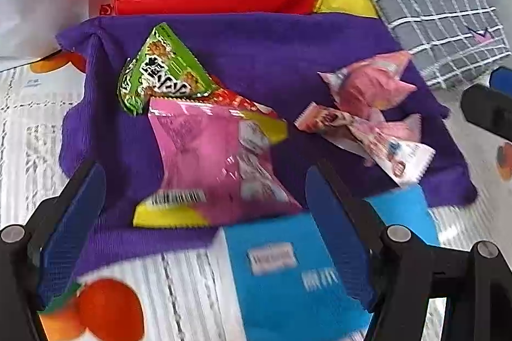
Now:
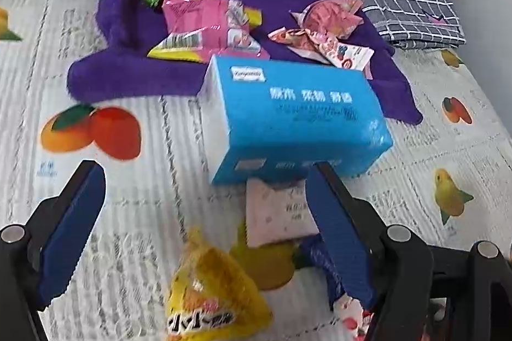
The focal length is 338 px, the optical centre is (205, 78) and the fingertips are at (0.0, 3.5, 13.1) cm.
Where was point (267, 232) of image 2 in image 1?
out of view
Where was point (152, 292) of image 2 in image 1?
out of view
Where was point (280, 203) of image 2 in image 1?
out of view
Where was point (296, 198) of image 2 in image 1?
out of view
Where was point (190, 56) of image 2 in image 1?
[190, 219]
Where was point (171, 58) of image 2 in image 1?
[165, 225]
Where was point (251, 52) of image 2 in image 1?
[275, 204]
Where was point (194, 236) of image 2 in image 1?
out of view
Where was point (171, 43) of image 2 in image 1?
[163, 200]
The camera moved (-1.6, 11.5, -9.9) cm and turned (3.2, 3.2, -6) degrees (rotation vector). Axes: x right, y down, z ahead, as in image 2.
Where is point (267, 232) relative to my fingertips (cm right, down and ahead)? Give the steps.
Match in image 1: out of view, so can't triangulate
Depth by eye ≈ 22.6 cm
Right of the camera ≈ 4.6 cm
Down from the camera ≈ 11.3 cm
From the fingertips = (right, down, depth) - fingertips = (4.6, 11.3, 22.6) - (0.0, 3.5, 13.1) = (4.6, 7.8, 9.5) cm
Between the fingers? no
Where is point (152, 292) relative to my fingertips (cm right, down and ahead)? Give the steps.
Match in image 1: out of view, so can't triangulate
Depth by eye ≈ 18.5 cm
Right of the camera ≈ -3.4 cm
Down from the camera ≈ 13.8 cm
From the fingertips = (right, down, depth) - fingertips = (-3.4, 13.8, 18.5) - (0.0, 3.5, 13.1) = (-3.4, 10.3, 5.4) cm
Between the fingers? no
